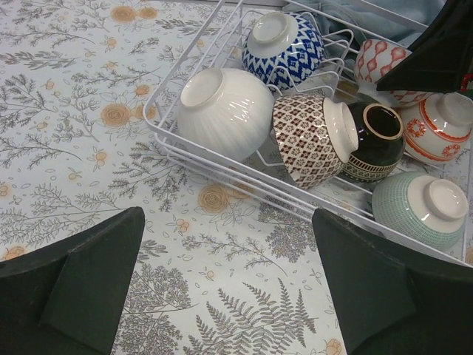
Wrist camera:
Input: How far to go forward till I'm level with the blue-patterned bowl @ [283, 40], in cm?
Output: Around 28.0 centimetres.
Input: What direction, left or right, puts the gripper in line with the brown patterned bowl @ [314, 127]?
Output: Right.
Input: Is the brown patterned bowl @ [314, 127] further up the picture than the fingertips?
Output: Yes.
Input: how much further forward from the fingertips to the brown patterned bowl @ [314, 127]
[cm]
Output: Around 14.6 centimetres.
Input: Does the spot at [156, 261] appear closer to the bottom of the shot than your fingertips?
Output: Yes.
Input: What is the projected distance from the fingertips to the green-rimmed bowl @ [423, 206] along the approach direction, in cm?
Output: Around 10.5 centimetres.
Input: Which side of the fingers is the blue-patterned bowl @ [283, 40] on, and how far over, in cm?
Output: Right: 6.5 centimetres.
